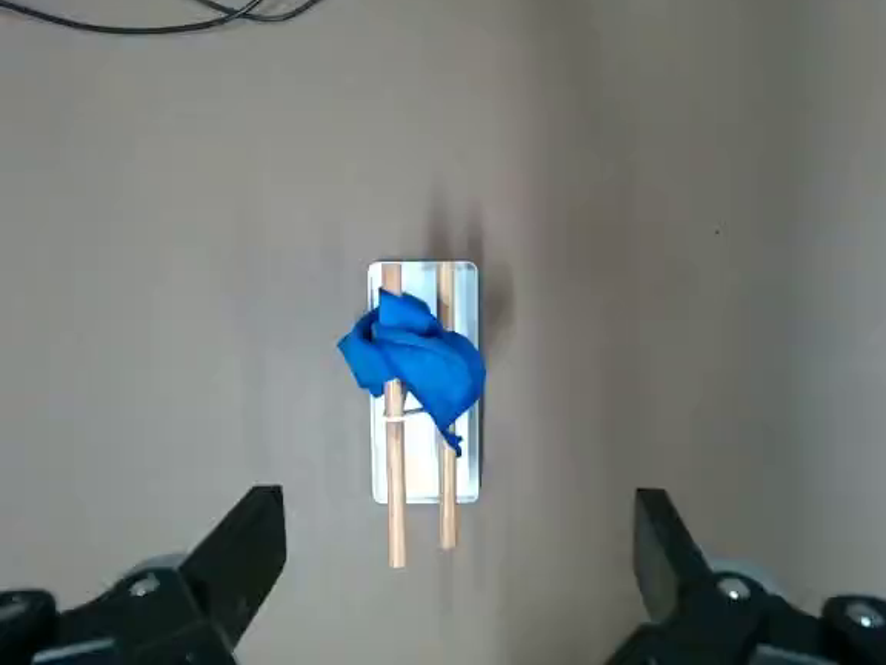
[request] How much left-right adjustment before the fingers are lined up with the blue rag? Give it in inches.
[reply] 2.3 to the left
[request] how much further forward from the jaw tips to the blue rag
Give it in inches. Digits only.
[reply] 11.2
